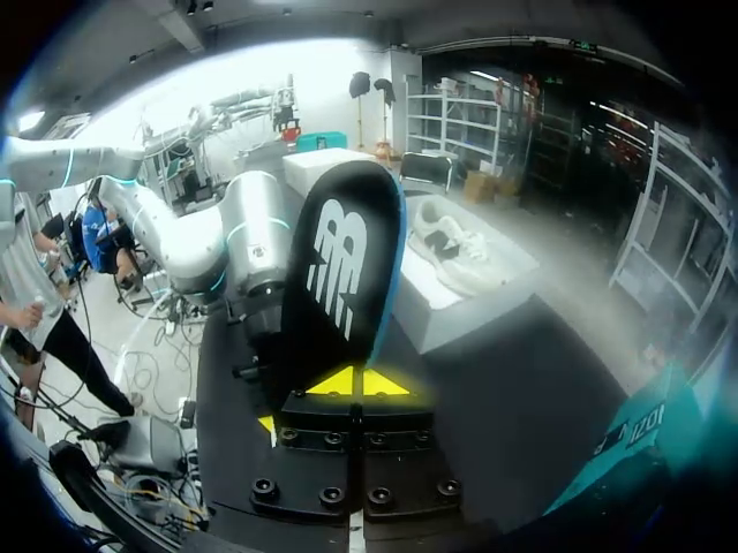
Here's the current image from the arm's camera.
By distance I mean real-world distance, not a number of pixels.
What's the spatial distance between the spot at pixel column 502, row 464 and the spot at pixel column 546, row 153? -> It comes to 474.1 centimetres.
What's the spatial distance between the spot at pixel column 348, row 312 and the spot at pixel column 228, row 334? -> It comes to 37.7 centimetres.
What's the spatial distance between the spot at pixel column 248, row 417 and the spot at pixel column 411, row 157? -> It comes to 157.2 centimetres.
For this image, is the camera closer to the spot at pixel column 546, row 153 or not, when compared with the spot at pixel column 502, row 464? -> No.
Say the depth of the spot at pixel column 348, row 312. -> Its depth is about 12.6 centimetres.
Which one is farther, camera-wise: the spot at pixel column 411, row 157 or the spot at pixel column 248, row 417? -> That would be the spot at pixel column 411, row 157.
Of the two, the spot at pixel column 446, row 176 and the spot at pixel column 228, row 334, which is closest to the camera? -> The spot at pixel column 228, row 334 is nearer the lens.
